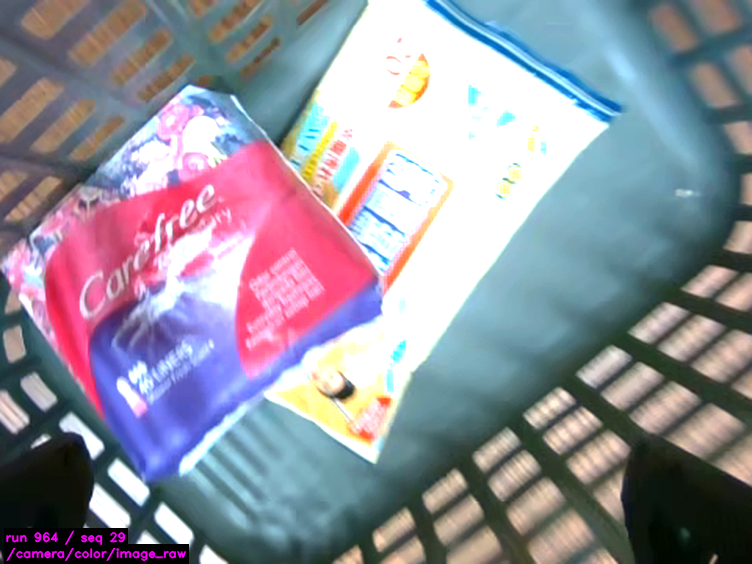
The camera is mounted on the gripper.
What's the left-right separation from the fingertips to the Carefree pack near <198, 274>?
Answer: 2.4 inches left
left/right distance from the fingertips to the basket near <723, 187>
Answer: 7.9 inches right
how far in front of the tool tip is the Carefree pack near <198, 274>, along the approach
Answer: roughly 4.4 inches
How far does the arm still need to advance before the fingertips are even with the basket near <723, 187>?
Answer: roughly 7.7 inches
